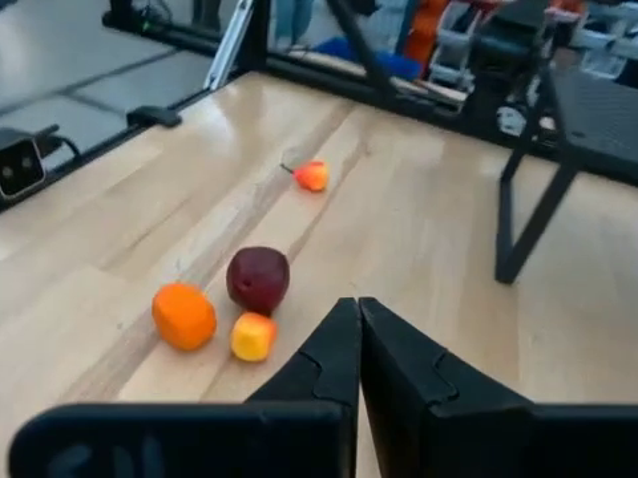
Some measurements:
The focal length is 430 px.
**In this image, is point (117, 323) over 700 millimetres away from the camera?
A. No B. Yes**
A

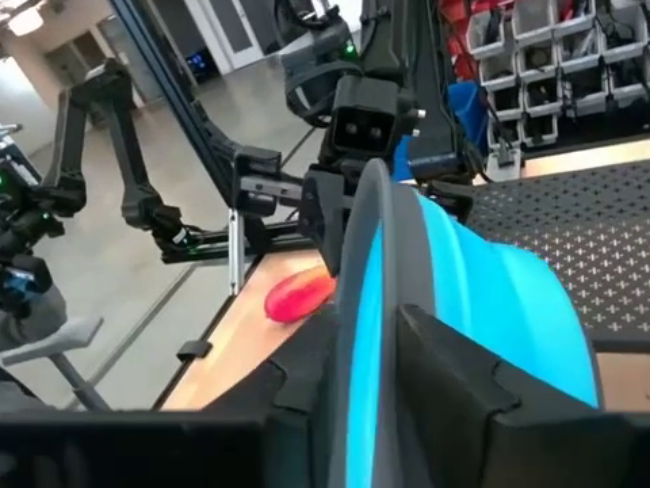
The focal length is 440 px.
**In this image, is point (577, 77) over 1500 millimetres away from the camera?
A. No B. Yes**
B

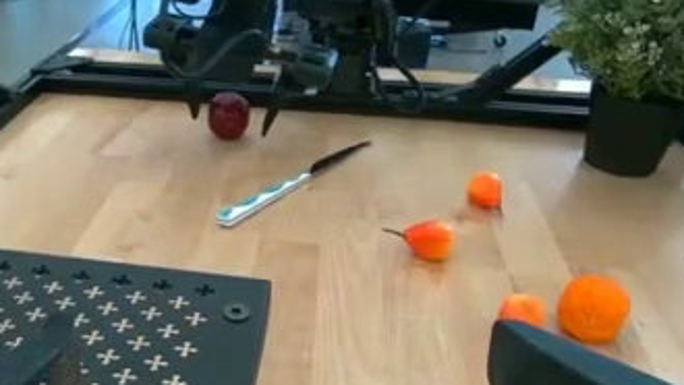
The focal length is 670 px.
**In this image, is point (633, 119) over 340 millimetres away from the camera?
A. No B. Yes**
B

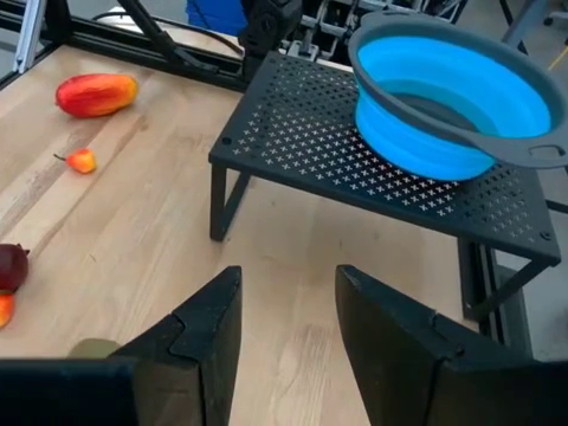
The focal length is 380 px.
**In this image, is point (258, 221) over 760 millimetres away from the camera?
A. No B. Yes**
A

